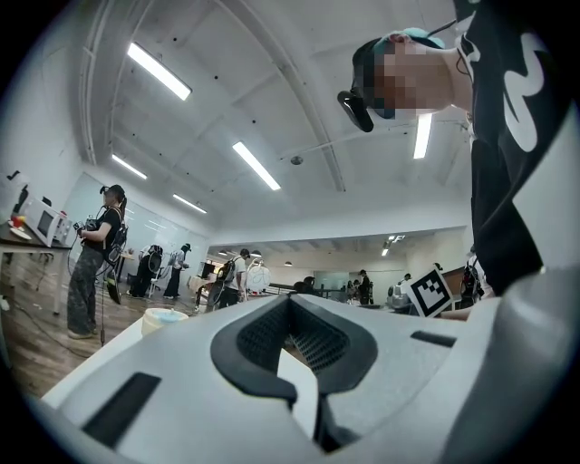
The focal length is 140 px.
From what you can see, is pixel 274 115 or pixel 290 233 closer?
pixel 274 115

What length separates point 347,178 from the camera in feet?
9.497

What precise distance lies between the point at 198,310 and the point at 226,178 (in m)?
3.717

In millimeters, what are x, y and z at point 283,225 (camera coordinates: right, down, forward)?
(-127, -98, 3798)

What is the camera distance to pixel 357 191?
119.44 inches

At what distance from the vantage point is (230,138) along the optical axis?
246.8 cm

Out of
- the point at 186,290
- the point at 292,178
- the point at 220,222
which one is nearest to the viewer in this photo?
the point at 292,178

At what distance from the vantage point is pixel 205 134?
2363 millimetres

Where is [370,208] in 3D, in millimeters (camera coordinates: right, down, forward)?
(1849, -444, 2766)

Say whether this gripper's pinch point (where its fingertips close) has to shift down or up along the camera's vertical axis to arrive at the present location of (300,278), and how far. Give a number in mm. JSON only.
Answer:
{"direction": "down", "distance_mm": 1940}

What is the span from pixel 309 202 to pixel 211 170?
2.923 metres

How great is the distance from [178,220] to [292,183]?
13.930ft

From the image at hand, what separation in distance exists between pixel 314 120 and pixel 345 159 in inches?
42.20

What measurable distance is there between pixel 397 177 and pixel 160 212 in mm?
6940

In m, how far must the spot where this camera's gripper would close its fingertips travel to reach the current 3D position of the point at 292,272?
5.597

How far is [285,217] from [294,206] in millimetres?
389

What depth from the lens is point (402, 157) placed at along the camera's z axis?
6.706ft

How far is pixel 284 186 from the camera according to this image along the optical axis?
3683 millimetres

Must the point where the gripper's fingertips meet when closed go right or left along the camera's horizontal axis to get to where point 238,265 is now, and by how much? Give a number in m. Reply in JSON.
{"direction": "left", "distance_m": 0.839}

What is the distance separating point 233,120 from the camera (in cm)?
210.5

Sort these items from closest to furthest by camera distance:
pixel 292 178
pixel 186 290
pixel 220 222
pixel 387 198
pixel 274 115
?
pixel 274 115
pixel 387 198
pixel 292 178
pixel 186 290
pixel 220 222

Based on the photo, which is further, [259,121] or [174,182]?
[174,182]

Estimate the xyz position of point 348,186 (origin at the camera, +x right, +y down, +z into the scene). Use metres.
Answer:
(1.498, -1.050, 3.118)

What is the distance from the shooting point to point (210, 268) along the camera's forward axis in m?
3.595

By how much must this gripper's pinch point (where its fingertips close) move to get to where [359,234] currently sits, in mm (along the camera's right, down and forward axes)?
(1529, 67, 2614)

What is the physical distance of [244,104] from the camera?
1802mm

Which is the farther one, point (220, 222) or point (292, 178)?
point (220, 222)
